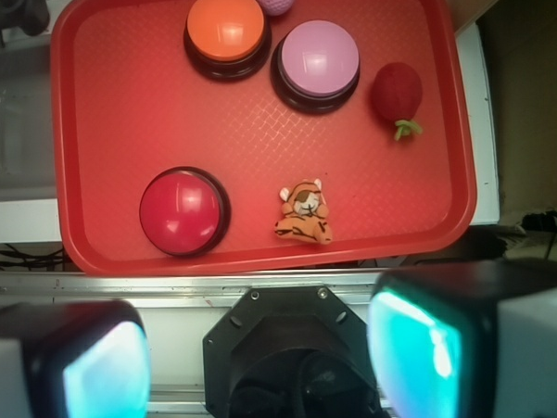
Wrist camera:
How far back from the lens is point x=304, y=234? 27.2cm.
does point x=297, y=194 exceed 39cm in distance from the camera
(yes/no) No.
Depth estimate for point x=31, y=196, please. 28.1cm.
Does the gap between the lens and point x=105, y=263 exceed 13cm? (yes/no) Yes.
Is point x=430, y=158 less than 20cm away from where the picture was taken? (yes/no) No.
